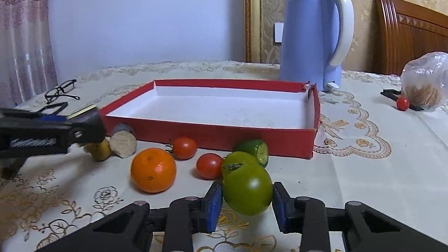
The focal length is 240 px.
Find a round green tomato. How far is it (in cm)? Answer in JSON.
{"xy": [246, 186], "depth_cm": 13.1}
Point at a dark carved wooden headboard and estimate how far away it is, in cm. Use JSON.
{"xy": [413, 31], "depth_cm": 87.9}
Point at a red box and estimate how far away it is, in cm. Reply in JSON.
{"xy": [222, 113], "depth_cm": 36.9}
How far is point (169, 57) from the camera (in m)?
1.105
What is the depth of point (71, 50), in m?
1.060
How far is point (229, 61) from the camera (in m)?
0.799
